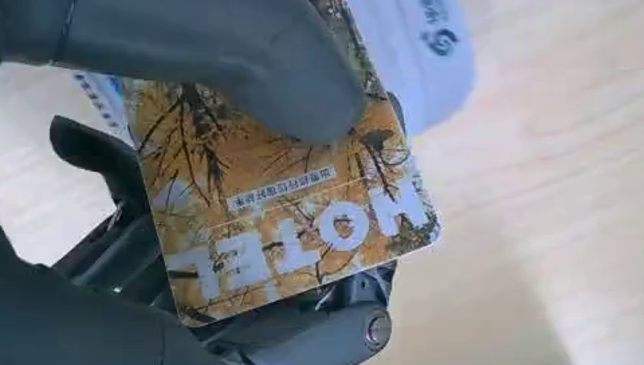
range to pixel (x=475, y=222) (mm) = 269
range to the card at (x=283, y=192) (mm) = 122
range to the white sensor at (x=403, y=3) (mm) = 189
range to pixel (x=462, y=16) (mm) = 196
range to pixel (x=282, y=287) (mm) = 118
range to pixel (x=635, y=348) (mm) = 347
